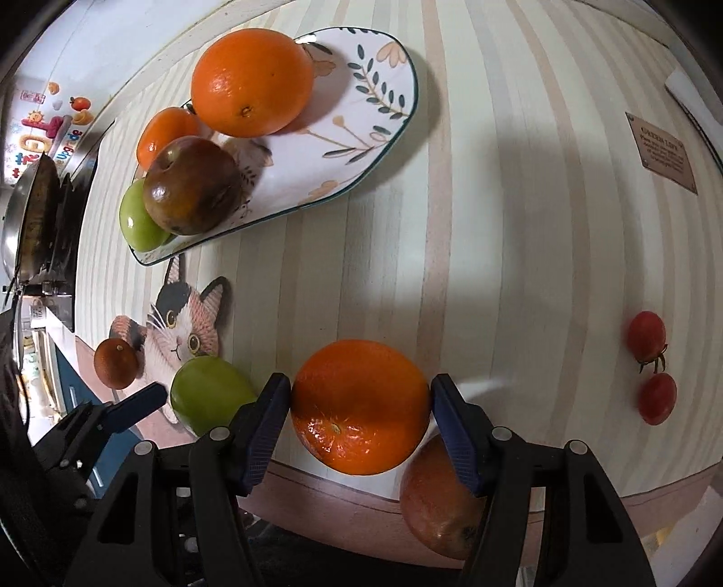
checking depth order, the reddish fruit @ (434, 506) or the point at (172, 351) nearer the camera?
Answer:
The reddish fruit @ (434, 506)
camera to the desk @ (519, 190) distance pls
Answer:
12.0 cm
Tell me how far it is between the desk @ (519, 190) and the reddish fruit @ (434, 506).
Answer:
15.3 cm
